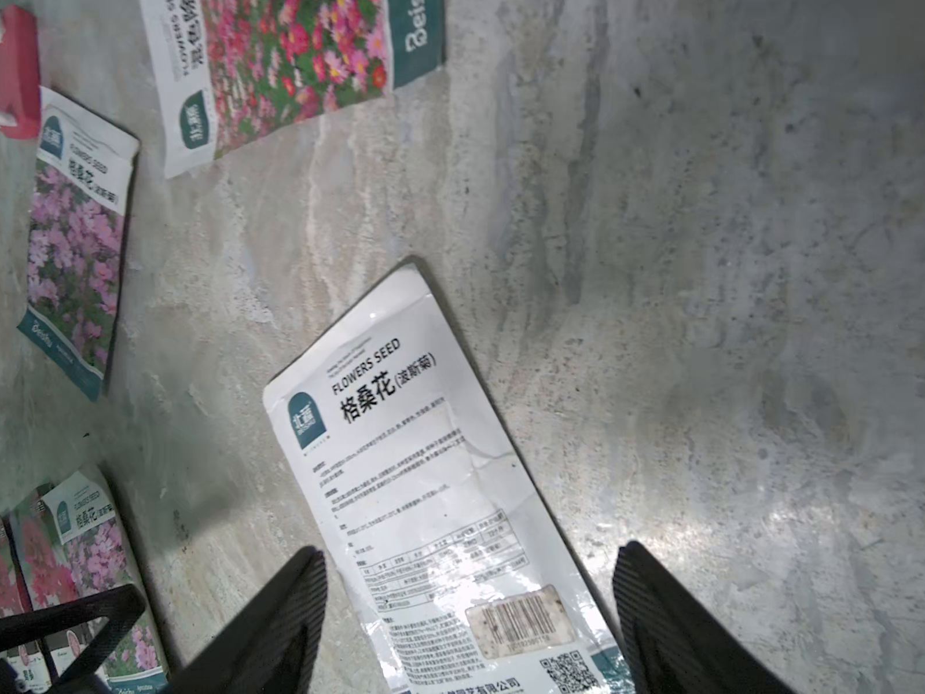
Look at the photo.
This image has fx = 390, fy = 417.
Camera view: the seed packet located at (x=256, y=63) left or right of the gripper?
Left.
In gripper-forward terms, how far away is the seed packet located at (x=256, y=63) from the tips?
6.1 inches.
